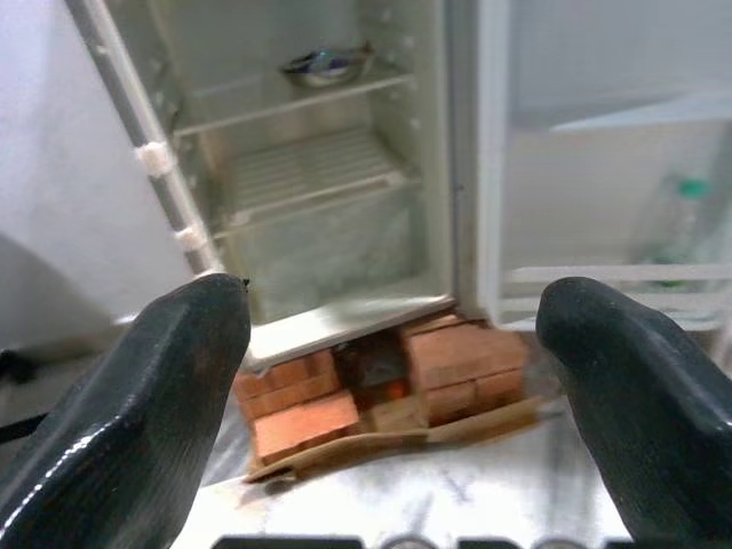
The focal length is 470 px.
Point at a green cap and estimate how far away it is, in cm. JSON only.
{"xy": [692, 189], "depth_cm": 66.4}
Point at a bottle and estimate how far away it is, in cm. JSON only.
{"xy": [667, 239], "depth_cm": 73.1}
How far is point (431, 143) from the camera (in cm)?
78.5
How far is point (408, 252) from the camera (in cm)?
95.3
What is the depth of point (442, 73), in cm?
67.3
